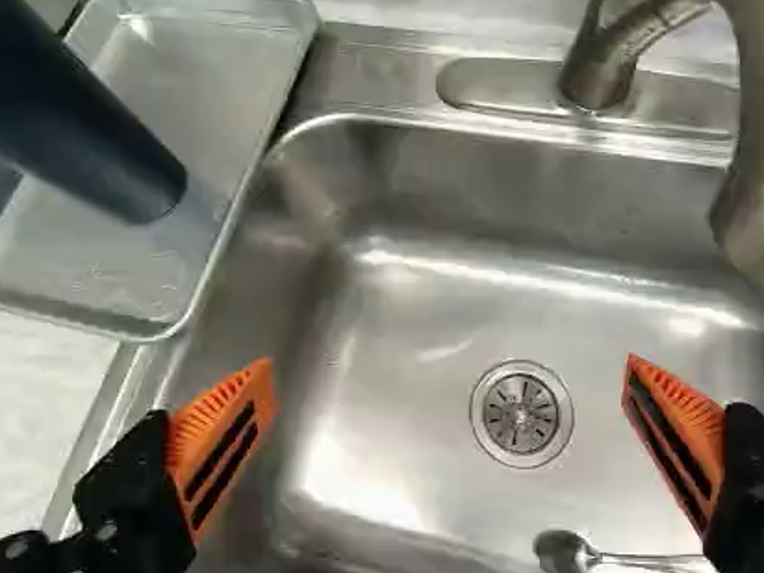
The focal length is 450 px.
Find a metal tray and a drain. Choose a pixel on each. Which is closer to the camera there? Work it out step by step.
Metal tray: pixel (56, 258), depth ≈ 35.2 cm
Drain: pixel (523, 416), depth ≈ 49.9 cm
Compare the depths: 35.2 < 49.9
Closer: metal tray
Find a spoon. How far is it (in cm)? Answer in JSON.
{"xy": [562, 553], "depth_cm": 44.3}
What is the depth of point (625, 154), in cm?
36.1
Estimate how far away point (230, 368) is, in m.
0.371
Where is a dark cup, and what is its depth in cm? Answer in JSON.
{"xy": [38, 99], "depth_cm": 24.2}
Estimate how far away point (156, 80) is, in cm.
41.8
